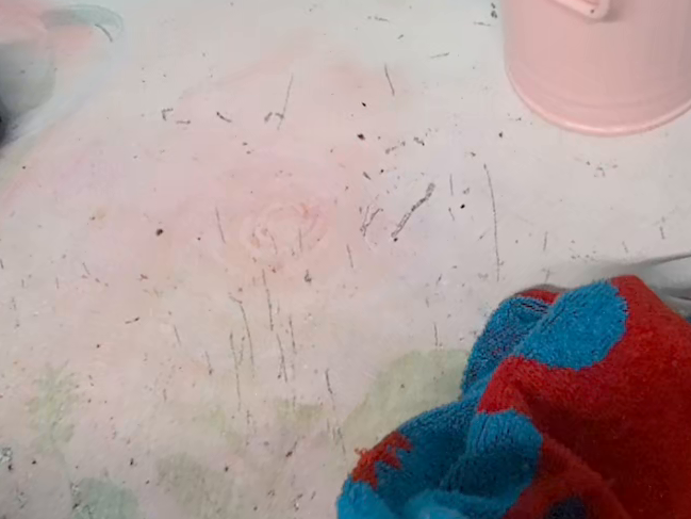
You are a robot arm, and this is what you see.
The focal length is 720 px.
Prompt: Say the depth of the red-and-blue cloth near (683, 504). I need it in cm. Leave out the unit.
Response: 17.5

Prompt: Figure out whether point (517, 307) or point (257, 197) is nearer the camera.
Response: point (517, 307)

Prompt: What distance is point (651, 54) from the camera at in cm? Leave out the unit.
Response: 25.3

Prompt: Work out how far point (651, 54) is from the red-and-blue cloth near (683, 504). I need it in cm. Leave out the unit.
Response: 15.3

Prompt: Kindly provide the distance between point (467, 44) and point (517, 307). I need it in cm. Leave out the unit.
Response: 13.8

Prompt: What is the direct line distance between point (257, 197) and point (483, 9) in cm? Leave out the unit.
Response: 13.7

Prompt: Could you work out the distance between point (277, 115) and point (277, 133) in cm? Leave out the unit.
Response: 1.1

